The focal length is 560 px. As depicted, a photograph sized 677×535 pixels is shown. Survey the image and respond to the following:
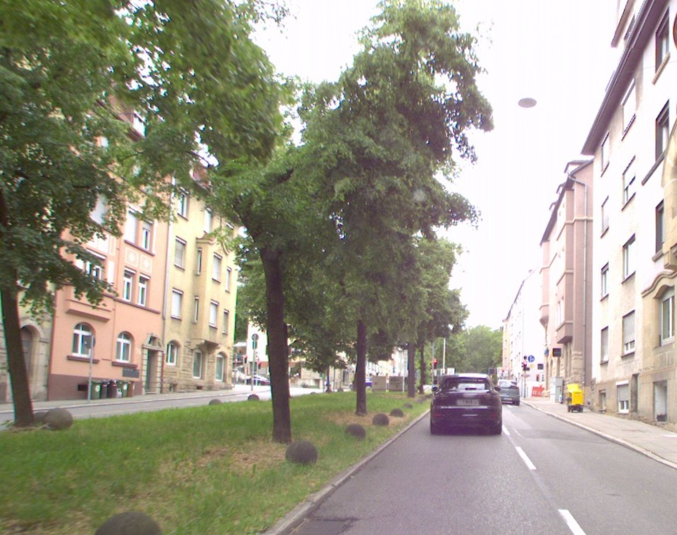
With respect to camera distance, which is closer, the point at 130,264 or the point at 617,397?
the point at 617,397

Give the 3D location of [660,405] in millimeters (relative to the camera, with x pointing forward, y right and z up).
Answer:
(16970, 11083, -4505)

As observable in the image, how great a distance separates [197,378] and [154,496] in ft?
115

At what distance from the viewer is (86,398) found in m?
26.2

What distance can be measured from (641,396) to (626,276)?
594 cm

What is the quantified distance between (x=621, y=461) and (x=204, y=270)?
33.7 meters

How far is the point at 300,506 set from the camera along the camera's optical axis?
6222 millimetres

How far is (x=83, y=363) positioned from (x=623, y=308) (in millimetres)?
25276

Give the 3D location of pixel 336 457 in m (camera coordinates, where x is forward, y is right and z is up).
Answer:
(9.26, -0.03, -3.16)

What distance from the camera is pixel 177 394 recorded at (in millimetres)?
35706

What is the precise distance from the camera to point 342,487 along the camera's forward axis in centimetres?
736

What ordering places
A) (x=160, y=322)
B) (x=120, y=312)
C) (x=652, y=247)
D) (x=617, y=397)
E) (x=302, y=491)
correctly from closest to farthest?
(x=302, y=491) → (x=652, y=247) → (x=617, y=397) → (x=120, y=312) → (x=160, y=322)

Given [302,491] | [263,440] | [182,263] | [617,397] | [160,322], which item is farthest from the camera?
[182,263]

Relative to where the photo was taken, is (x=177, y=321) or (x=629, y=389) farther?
(x=177, y=321)

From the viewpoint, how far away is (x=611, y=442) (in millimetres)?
13399

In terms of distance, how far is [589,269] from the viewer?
3306 cm

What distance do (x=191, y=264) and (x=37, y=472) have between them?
34.1 metres

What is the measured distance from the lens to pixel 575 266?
1317 inches

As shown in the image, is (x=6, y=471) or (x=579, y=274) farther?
(x=579, y=274)

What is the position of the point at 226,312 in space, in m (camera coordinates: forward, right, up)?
(45.11, -8.02, -3.58)

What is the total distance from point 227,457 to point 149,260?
2858 cm

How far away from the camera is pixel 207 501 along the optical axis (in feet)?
18.9

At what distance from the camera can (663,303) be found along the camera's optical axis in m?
17.9
